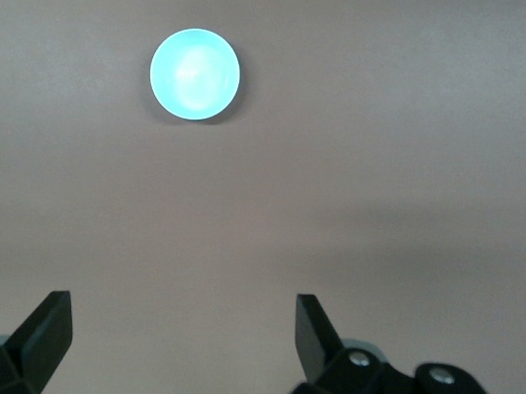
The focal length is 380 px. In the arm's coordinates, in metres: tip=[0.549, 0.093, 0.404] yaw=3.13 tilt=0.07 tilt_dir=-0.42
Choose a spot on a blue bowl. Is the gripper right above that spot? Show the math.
Blue bowl: at (195, 70)
Spot straight below the gripper: (219, 179)
Gap right in the image ~ -0.033 m
Gap up in the image ~ 0.158 m
Image right, in the arm's axes = (cos(yaw), sin(yaw)) = (cos(3.13), sin(3.13)) = (-1.000, 0.012)
Image up, in the arm's axes = (-sin(yaw), cos(yaw)) = (-0.012, -1.000)
Move = gap right * image right + gap up * image up = -0.033 * (-1.000, 0.012) + 0.158 * (-0.012, -1.000) = (0.031, -0.158) m
New position = tip + move = (0.549, 0.093) + (0.031, -0.158) = (0.580, -0.065) m
Distance to move = sqrt(0.031**2 + (-0.158)**2) = 0.161 m
Lined up (within 0.02 m)? 0.161 >= 0.02, so no
